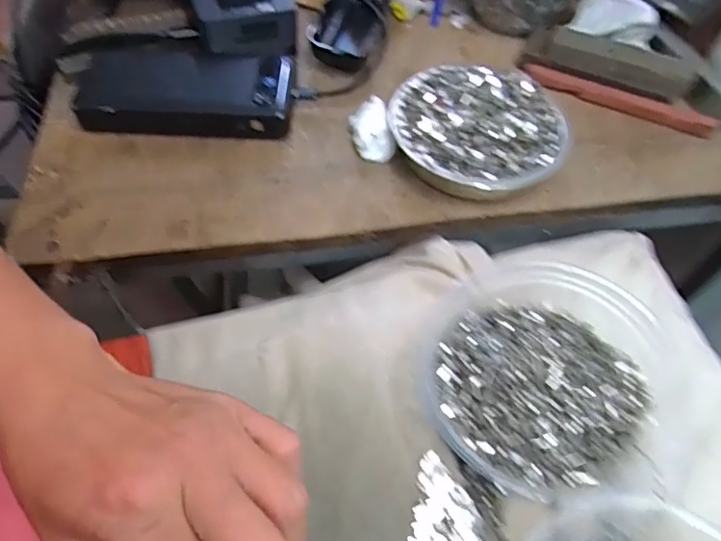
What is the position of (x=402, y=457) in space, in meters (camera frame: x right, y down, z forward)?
(0.023, 0.103, 0.295)

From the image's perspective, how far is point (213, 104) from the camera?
0.38 meters

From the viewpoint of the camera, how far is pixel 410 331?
33.6 cm

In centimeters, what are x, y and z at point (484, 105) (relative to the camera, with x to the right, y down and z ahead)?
(8.7, -11.6, 37.7)

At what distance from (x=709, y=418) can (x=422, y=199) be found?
0.22 metres

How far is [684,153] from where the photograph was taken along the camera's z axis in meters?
0.41

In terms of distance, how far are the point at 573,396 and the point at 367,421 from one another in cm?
11.3

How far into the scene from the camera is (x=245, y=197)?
364mm

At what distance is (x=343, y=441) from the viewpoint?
0.30 metres

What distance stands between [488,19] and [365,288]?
284 millimetres

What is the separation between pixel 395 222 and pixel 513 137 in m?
0.10

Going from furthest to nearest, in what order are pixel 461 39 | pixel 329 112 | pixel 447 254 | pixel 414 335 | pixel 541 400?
1. pixel 461 39
2. pixel 329 112
3. pixel 447 254
4. pixel 414 335
5. pixel 541 400

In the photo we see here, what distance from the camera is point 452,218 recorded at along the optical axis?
1.187ft

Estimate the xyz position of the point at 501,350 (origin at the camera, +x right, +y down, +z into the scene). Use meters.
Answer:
(0.078, 0.044, 0.297)

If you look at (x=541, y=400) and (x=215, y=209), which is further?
(x=215, y=209)

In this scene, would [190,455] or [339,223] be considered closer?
[190,455]

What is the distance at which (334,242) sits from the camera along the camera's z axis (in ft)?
1.17

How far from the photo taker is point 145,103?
0.39 m

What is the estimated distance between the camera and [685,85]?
41.4 cm

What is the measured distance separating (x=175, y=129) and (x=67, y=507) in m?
0.29

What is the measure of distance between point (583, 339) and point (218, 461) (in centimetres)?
22.5

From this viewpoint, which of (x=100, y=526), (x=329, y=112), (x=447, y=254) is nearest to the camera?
(x=100, y=526)

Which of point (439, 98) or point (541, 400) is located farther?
point (439, 98)
